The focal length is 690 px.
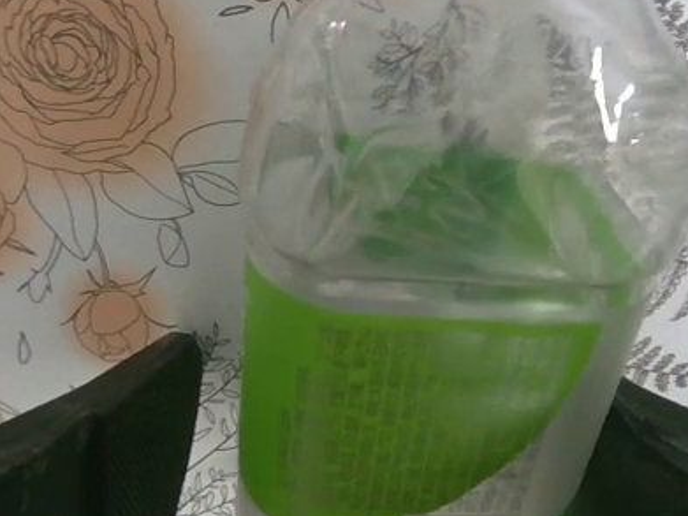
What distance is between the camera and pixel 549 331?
8.1 cm

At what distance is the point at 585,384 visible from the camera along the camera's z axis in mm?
88

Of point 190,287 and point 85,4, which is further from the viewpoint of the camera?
point 190,287

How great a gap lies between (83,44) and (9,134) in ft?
0.076

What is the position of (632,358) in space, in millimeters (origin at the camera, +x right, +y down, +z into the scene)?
(66, 23, 156)

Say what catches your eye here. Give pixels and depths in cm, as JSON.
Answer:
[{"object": "green label", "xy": [409, 418], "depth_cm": 8.4}]

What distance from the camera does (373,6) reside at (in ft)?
0.367

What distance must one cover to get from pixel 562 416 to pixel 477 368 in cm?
1.6

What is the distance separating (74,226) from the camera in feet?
0.450

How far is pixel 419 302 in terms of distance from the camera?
78 mm

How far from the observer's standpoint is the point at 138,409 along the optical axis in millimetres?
111

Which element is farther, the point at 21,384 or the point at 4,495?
the point at 21,384

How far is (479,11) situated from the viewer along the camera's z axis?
0.112 meters

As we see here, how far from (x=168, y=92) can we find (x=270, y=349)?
60 mm

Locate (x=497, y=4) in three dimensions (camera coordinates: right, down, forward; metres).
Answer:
(0.025, -0.042, 0.112)

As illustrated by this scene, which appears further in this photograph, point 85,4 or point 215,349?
point 215,349

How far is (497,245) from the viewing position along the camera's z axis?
0.262 ft

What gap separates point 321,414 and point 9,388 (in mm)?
105
